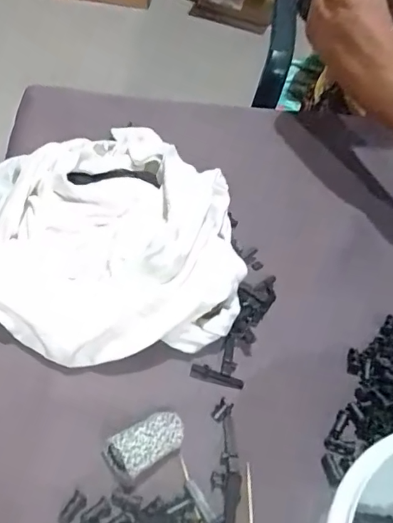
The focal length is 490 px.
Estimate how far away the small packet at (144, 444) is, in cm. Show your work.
Edge pixels: (110, 463), (183, 424)
True span ≈ 4.9 cm
Span in the image = sqrt((183 - 110)^2 + (463 - 424)^2) = 83 px
Distance = focal length * true span / span in the image = 490 * 4.9 / 83 = 28.9 cm
